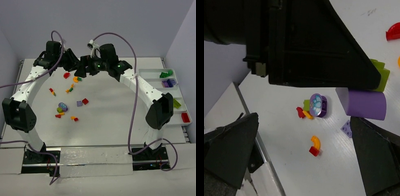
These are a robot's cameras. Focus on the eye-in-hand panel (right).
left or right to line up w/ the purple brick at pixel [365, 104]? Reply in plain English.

To reach the purple brick at pixel [365, 104], the hand has to go right.

